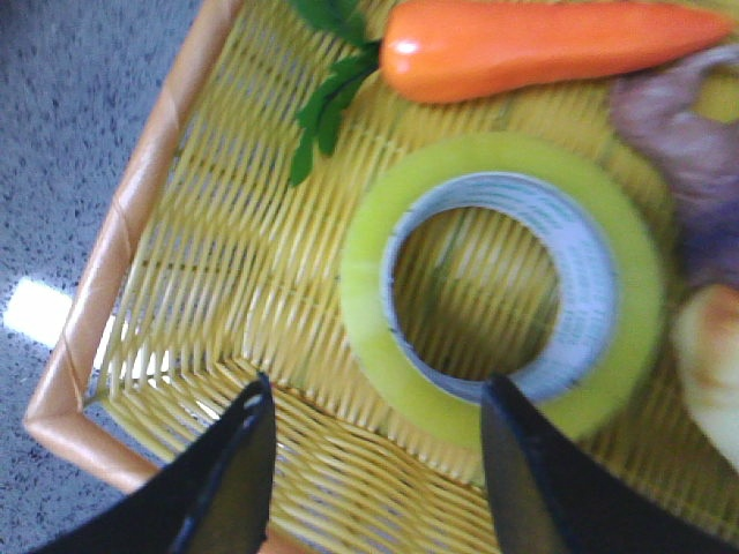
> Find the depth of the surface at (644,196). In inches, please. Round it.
10
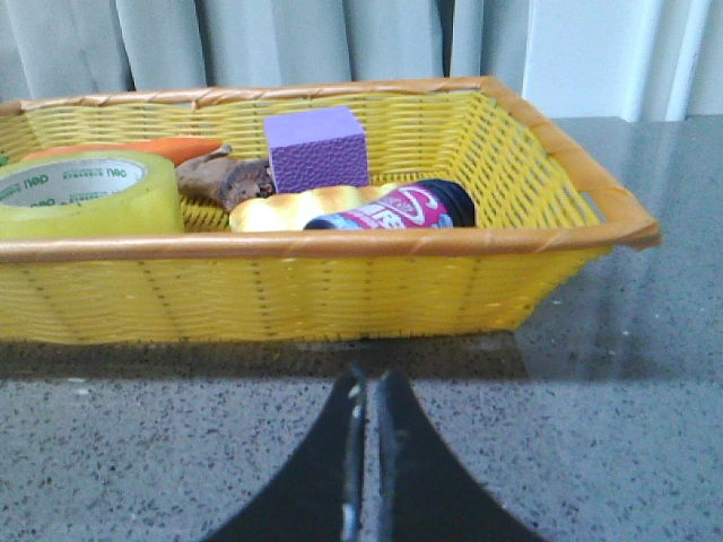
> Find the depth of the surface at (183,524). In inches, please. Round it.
7
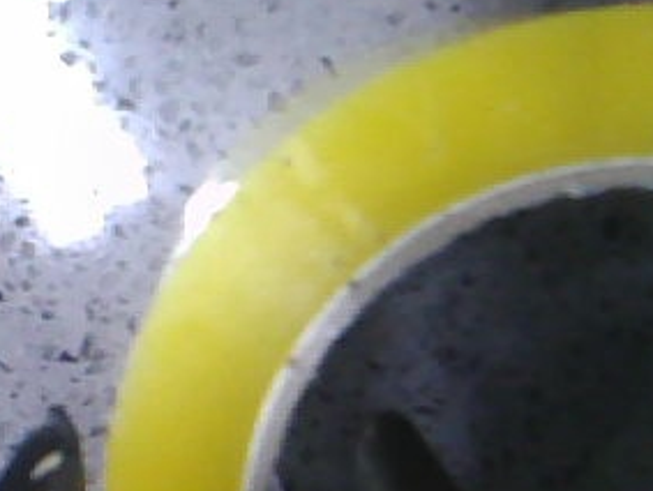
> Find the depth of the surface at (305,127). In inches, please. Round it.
4
